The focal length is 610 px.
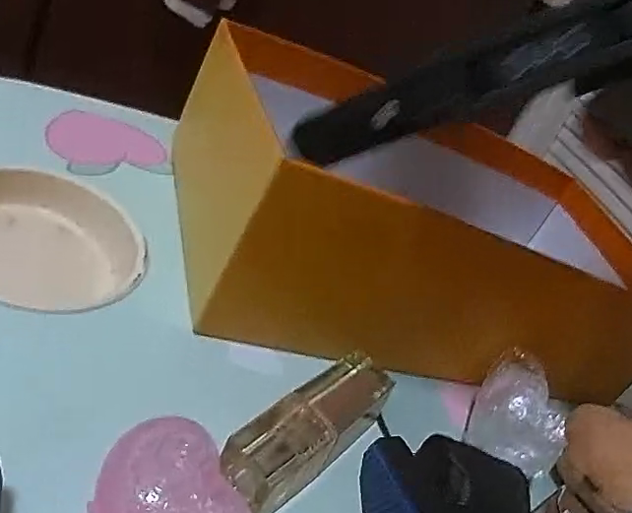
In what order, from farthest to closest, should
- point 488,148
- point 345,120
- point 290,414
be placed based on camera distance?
point 488,148 > point 345,120 > point 290,414

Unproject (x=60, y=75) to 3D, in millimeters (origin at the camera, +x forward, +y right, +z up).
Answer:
(733, -329, 247)

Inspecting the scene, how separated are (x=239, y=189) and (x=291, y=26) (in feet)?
2.16

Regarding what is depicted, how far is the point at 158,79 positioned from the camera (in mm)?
776

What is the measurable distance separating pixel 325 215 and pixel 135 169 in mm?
124

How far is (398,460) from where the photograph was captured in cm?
10.5

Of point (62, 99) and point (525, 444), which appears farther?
point (62, 99)

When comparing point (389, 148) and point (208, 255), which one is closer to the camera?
point (208, 255)

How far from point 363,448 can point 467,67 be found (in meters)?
0.12

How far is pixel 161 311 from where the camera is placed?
194 millimetres

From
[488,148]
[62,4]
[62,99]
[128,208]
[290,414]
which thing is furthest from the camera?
[62,4]

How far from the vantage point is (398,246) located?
187mm

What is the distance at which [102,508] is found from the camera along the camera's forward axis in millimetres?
119

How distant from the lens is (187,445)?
0.453ft

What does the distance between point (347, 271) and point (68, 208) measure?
0.11 meters

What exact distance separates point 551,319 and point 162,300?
0.508 feet

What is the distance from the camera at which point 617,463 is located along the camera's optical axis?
21.4 centimetres

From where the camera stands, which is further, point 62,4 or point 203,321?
point 62,4

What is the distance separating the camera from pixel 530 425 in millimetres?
201

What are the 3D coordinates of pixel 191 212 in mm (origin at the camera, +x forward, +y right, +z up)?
(226, -47, 17)

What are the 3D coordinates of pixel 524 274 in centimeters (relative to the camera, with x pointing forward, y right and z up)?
(21.4, 7.7, -0.6)

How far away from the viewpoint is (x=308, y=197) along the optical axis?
0.17 m

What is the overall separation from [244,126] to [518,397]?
132mm
